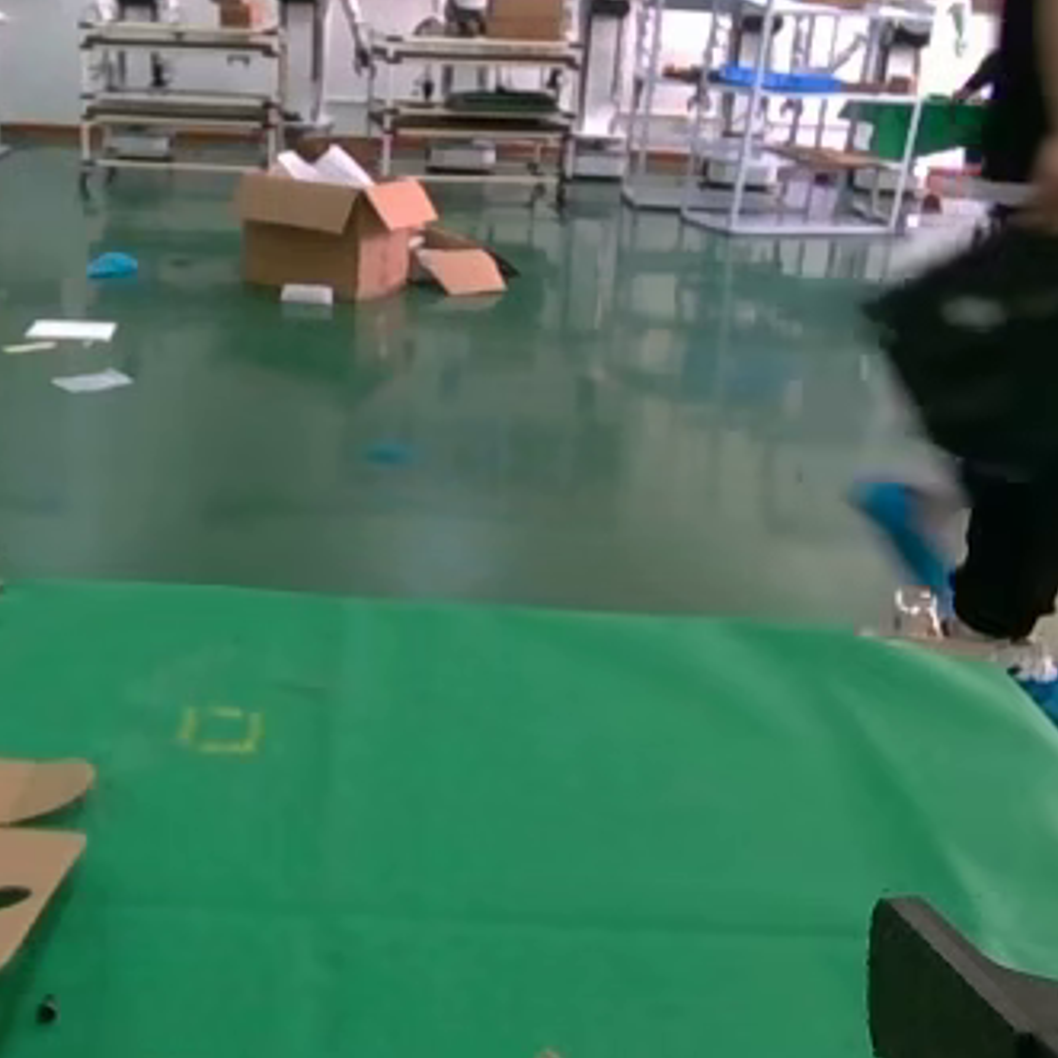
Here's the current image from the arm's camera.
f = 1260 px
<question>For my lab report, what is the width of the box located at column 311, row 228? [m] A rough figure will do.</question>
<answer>About 0.4 m</answer>
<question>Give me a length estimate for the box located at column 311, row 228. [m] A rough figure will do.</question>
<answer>About 0.6 m</answer>
